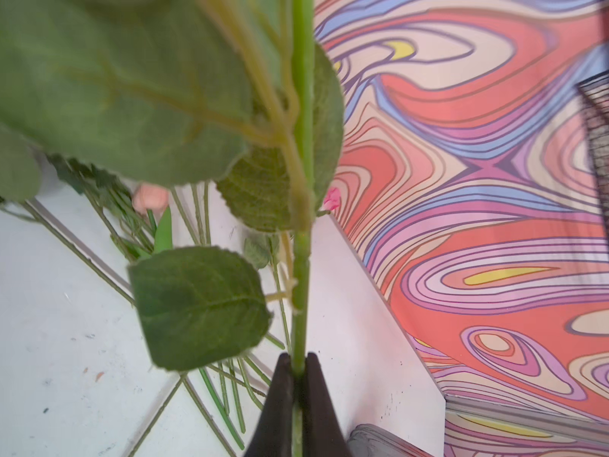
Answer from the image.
- Give the depth of pixel (563, 194) relative to the camera. I need it in millimetres.
- Approximately 407 millimetres
- is pixel (86, 328) more distant from the lens than pixel (566, 152)
Write 1 for yes and 0 for no.
- 0
- Which is the closer of the two, pixel (592, 115) or pixel (108, 331)?
- Pixel (108, 331)
- Pixel (108, 331) is how far from pixel (563, 194) in millimetres?
- Approximately 623 millimetres
- how far away is pixel (483, 34) from the camera in this shot
I need it in millimetres.
- Approximately 337 millimetres
